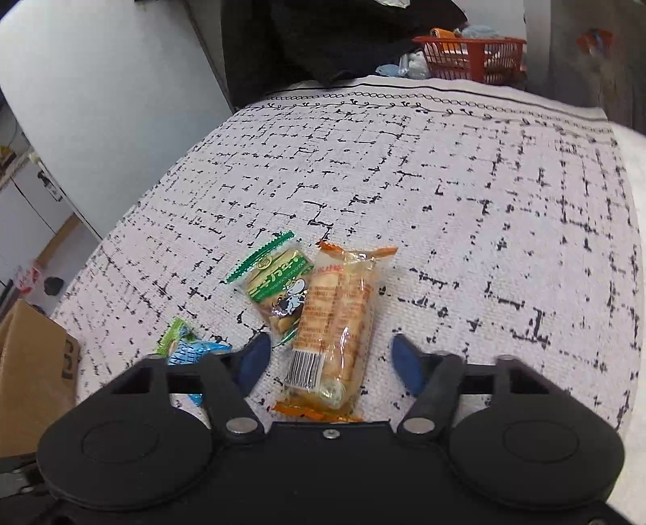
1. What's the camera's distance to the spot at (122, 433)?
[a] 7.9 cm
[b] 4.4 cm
[b]
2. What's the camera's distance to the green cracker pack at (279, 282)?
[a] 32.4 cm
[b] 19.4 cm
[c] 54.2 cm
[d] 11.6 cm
[b]
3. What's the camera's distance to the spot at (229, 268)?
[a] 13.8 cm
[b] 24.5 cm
[b]
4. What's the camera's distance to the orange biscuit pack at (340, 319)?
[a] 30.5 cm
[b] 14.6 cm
[b]
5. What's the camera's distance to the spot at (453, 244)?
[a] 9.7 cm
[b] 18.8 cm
[b]
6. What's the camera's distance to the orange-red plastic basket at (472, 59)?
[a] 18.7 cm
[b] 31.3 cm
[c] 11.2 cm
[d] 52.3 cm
[b]
